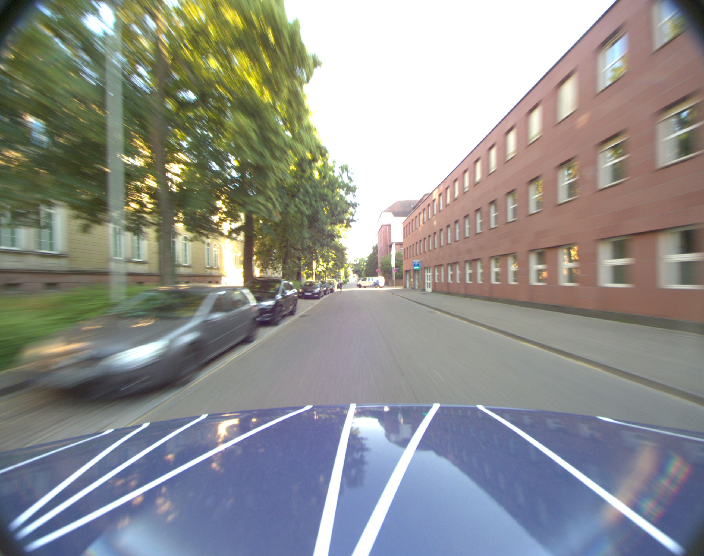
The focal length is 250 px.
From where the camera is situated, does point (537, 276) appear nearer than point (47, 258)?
Yes

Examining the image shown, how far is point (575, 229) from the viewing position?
28.0 ft

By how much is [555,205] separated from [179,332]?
12.3 metres

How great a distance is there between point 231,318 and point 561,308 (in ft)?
36.8

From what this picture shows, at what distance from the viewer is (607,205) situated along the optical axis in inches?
293

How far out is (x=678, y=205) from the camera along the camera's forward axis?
5.86 m

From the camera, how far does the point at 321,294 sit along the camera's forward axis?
20284mm

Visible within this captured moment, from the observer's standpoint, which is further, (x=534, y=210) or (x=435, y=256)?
(x=435, y=256)

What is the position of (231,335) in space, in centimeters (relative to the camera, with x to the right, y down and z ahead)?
(-247, 112, 500)

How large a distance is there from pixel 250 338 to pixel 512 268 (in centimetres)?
1223

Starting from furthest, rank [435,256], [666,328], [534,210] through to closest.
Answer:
[435,256] > [534,210] > [666,328]

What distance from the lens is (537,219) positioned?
10187 millimetres

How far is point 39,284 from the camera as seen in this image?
14.4 m

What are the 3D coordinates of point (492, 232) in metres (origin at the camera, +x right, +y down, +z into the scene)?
(7.57, -2.64, 13.47)

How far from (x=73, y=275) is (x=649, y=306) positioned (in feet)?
91.4

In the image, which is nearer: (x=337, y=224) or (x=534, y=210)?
(x=534, y=210)

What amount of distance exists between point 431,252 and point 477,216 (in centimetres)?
823

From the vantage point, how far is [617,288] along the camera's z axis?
303 inches

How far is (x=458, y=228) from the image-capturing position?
18.2 metres

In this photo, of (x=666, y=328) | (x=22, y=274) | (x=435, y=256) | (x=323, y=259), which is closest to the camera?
(x=666, y=328)

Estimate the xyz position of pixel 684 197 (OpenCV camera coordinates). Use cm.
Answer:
(772, -194, 577)

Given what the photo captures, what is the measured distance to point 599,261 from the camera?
778 cm

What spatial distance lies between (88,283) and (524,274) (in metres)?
26.6
